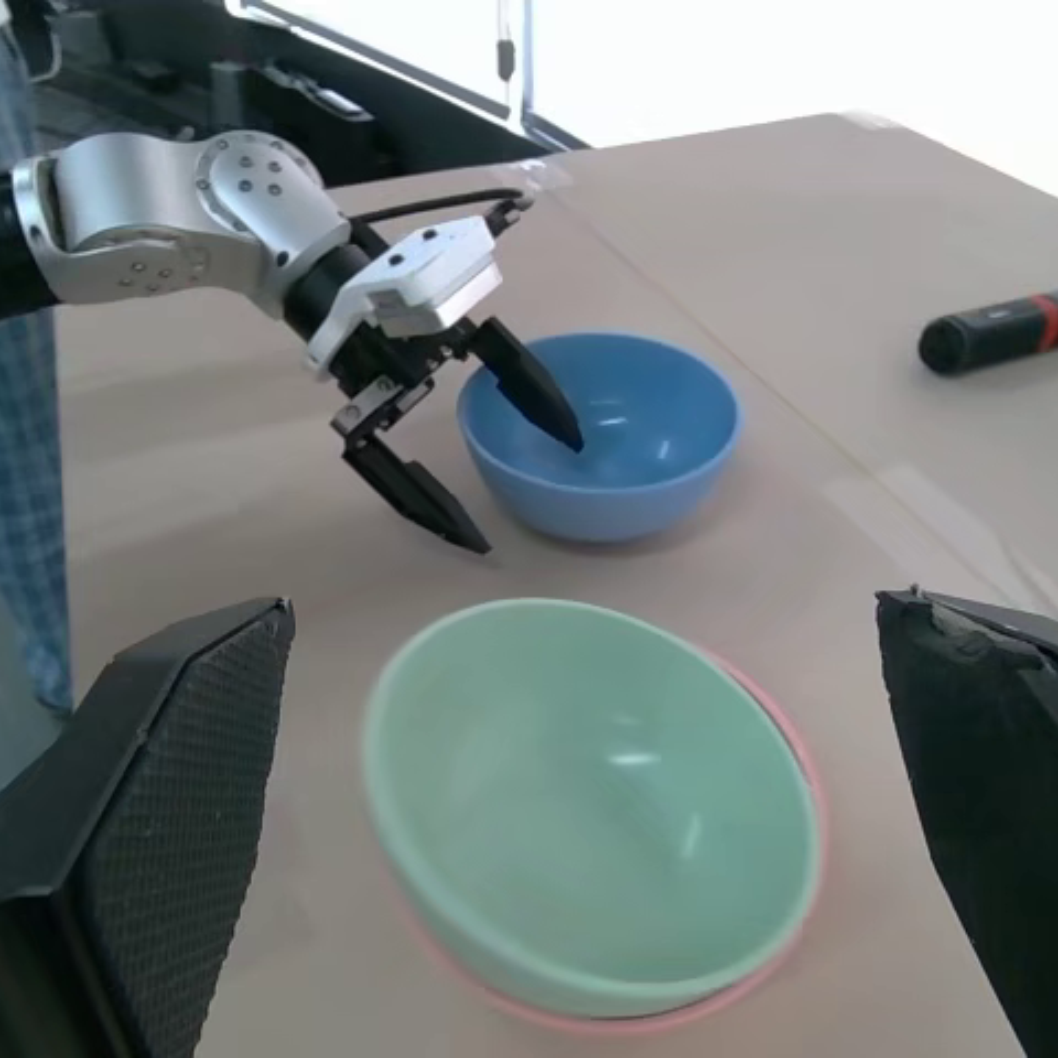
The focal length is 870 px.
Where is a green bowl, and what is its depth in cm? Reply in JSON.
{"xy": [596, 825], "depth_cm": 29.0}
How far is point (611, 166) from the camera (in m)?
0.750
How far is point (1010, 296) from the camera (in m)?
0.596
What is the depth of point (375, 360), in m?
0.358
